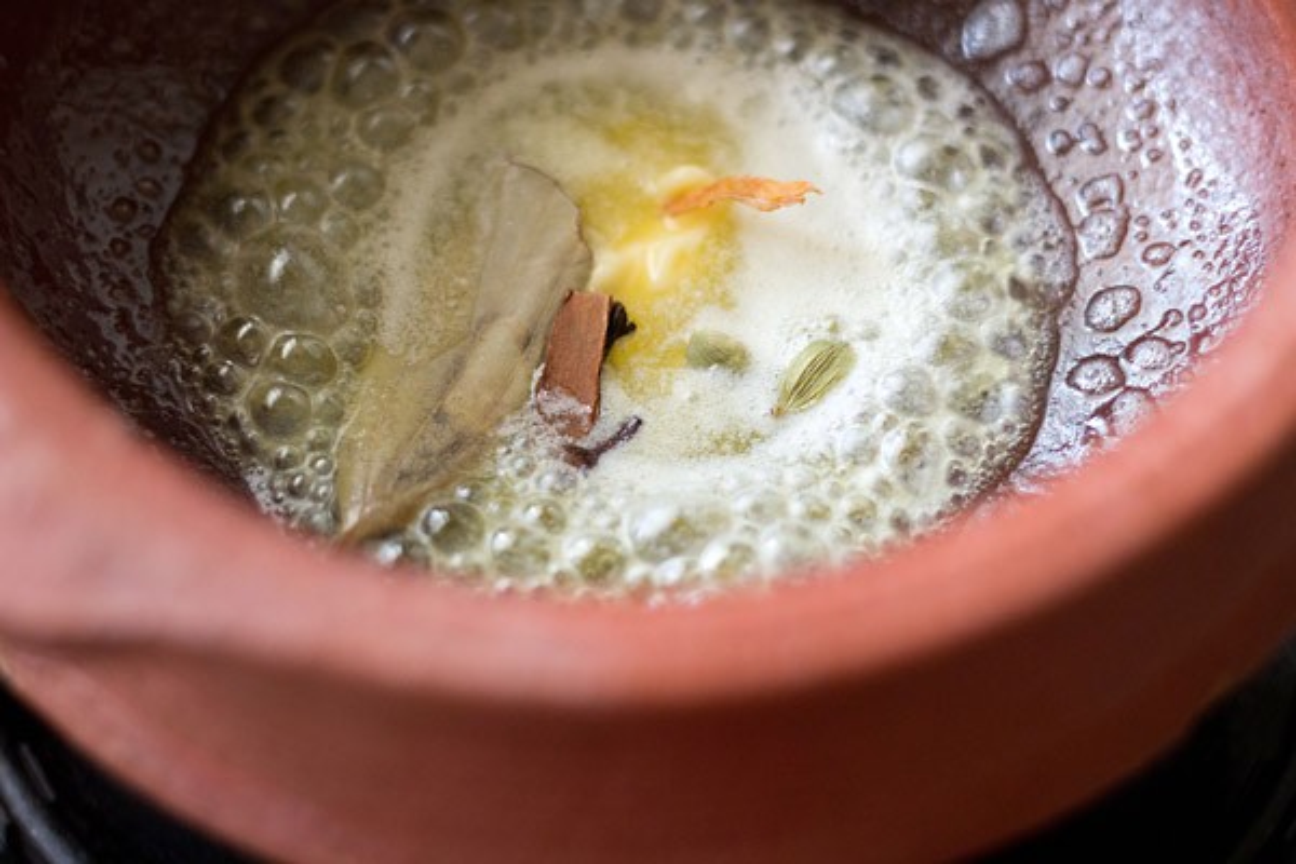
Find the depth of the green cardamom pod at <813, 376>.
In camera coordinates, the green cardamom pod at <813, 376> has a depth of 389 mm.
Find the depth of the cinnamon stick.
In camera coordinates, the cinnamon stick has a depth of 387 mm.
Find the depth of the whole spice at <463, 366>.
In camera coordinates, the whole spice at <463, 366> has a depth of 387 mm.
Find the depth of the orange spice strand.
In camera coordinates, the orange spice strand has a depth of 401 mm.
Find the depth of the point at <787, 480>.
In camera coordinates, the point at <787, 480> has a depth of 379 mm.
Find the depth of the point at <344, 450>.
In camera coordinates, the point at <344, 450> has a depth of 382 mm.
Can you tell how far the point at <977, 696> is from the camera?
The range from the camera to the point at <977, 696> is 302 mm.
How far does the camera sit from the point at <638, 31>?
In this image, the depth of the point at <638, 31> is roughly 429 mm.
